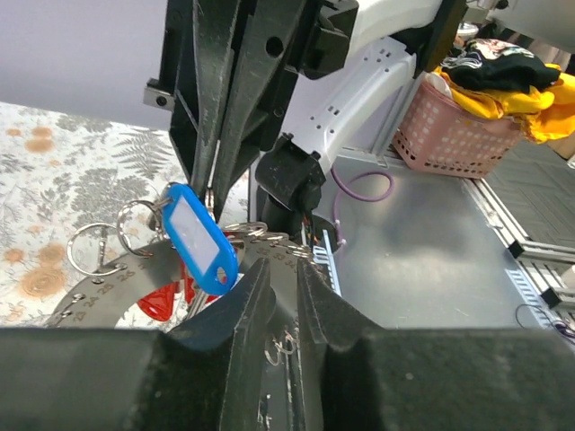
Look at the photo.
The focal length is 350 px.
claw tip to the blue tag located at column 202, row 246 distance (mm): 36
